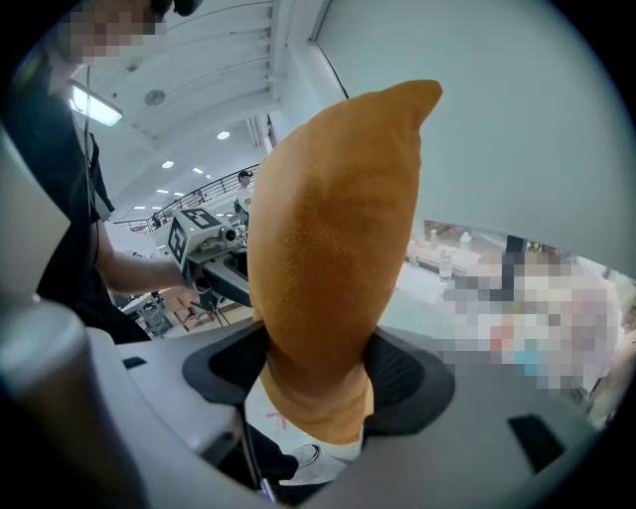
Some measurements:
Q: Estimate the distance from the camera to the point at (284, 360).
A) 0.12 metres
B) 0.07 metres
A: B
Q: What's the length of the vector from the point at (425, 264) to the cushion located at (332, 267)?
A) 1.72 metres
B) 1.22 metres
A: B
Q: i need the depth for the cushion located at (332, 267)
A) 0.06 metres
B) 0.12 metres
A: A
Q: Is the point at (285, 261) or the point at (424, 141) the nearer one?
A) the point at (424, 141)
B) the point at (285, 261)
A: B
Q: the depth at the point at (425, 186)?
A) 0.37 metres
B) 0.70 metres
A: B
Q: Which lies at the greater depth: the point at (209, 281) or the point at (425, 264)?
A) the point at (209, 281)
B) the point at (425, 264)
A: B
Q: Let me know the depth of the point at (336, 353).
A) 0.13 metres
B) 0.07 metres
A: B
